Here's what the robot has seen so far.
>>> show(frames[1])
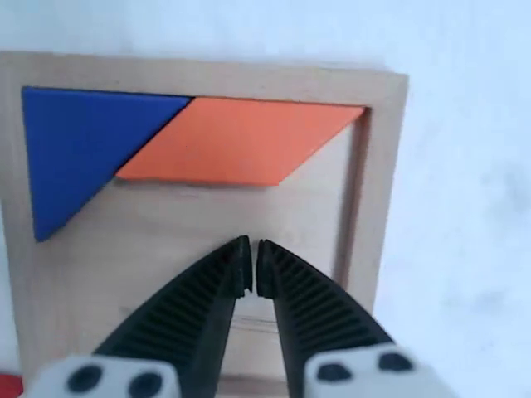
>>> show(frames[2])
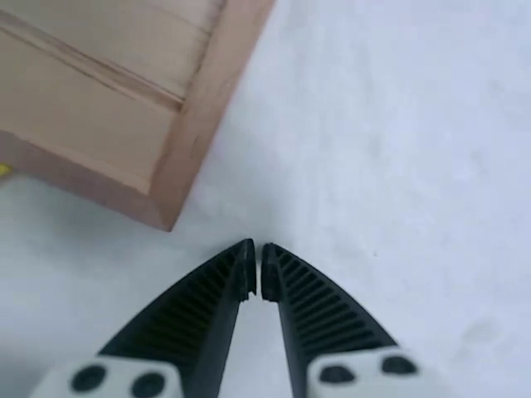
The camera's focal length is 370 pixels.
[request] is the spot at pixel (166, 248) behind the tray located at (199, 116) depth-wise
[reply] Yep.
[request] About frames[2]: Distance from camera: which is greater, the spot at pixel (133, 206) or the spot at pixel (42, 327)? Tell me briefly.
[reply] the spot at pixel (42, 327)
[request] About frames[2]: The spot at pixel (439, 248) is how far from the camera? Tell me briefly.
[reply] Close to 123 millimeters.
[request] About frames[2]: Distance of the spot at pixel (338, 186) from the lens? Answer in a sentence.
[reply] That's 115 millimeters.
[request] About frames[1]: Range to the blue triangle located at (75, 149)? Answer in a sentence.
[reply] I'd estimate 115 millimeters.
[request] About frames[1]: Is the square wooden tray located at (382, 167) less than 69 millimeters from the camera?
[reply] Nope.
